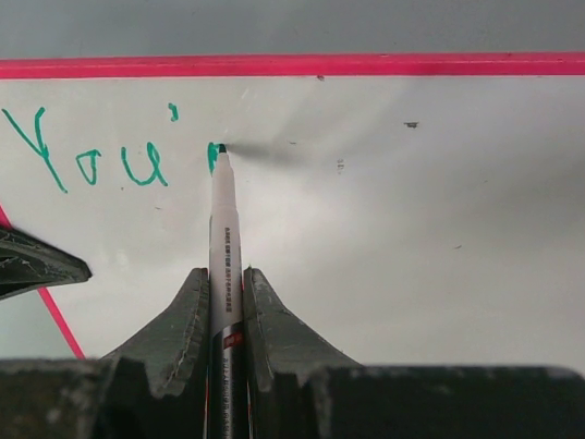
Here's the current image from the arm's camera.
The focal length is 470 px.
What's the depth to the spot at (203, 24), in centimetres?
41.1
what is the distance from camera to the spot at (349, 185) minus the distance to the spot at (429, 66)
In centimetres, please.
3.4
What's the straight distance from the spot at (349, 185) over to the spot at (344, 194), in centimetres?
0.5
